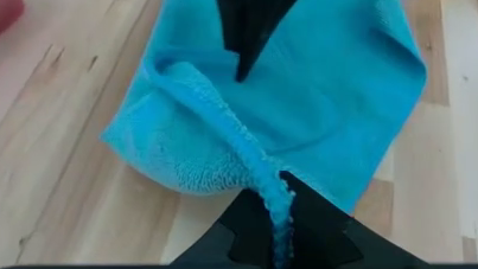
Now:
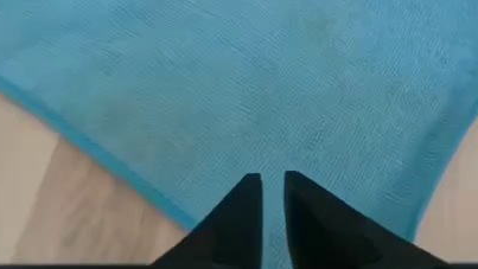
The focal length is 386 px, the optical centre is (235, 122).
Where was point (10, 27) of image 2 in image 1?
hidden
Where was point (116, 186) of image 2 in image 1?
out of view
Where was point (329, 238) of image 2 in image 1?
on the gripper
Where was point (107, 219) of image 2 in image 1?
out of view
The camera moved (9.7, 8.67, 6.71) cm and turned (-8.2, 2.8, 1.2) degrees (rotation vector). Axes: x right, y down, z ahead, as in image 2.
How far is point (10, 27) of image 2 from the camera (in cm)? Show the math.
In image 1: hidden, so can't triangulate
Depth by eye: about 16.5 cm
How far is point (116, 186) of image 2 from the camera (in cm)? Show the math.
In image 1: out of view, so can't triangulate
Depth by eye: about 14.4 cm
